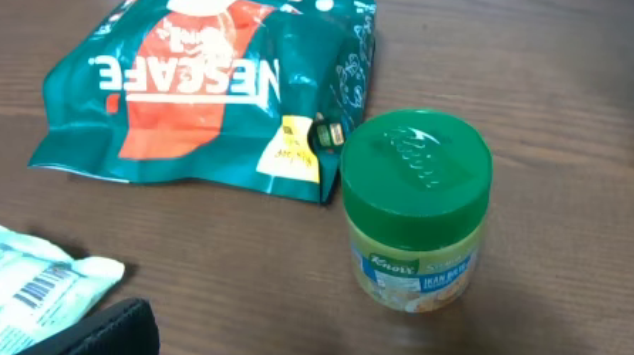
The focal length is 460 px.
<question>how long is the thing, the green-lidded jar
Tell me briefly.</question>
<answer>The actual length of the green-lidded jar is close to 9.9cm.</answer>
<question>The green-lidded jar width? Tell me briefly.</question>
<answer>The width of the green-lidded jar is 6.0cm.</answer>
<question>Say the depth of the green packet. Tell me briefly.</question>
<answer>The distance between the lens and the green packet is 29.1cm.</answer>
